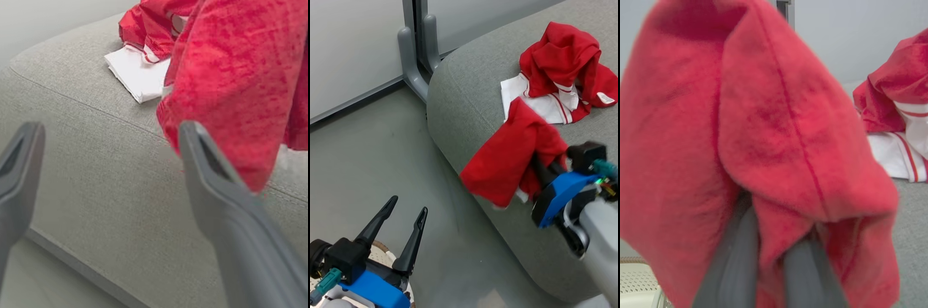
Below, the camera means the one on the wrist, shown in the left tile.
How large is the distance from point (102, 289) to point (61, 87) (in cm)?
34.4

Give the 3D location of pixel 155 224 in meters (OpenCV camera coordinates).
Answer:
(0.000, 0.073, 0.395)

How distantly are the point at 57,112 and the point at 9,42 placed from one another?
45.7 centimetres

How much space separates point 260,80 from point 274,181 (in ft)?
0.620

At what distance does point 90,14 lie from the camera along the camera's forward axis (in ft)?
3.281

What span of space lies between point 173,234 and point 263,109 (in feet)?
0.761

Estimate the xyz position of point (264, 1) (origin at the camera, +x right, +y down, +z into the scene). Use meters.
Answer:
(0.054, -0.075, 0.172)

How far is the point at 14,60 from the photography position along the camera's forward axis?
47.8cm

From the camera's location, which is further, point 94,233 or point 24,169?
point 94,233

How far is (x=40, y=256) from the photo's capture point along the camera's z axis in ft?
2.049

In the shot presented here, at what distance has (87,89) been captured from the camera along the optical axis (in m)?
0.418

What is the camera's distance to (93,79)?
428 mm

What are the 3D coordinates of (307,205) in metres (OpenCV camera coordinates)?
(0.134, 0.044, 0.336)

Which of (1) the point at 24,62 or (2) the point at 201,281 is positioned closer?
(2) the point at 201,281

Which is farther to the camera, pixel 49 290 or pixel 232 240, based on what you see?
pixel 49 290

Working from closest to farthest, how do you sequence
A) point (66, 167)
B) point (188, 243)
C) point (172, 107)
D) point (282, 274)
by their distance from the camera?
1. point (282, 274)
2. point (172, 107)
3. point (188, 243)
4. point (66, 167)

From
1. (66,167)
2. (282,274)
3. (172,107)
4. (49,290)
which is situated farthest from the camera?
(49,290)

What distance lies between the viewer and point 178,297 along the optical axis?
42.9cm

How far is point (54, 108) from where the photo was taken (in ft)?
1.373

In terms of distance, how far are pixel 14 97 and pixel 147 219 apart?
22.9cm

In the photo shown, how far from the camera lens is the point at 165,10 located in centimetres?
40.8

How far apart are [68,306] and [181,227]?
11.51 inches

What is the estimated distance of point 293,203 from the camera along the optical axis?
0.338 meters
